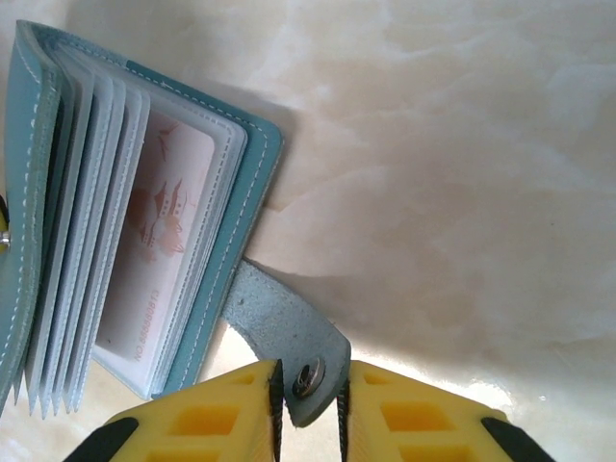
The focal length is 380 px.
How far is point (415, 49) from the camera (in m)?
0.094
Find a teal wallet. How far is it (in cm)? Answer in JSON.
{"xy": [89, 111], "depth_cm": 7.8}
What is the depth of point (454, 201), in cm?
9.7
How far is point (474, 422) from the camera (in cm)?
6.2
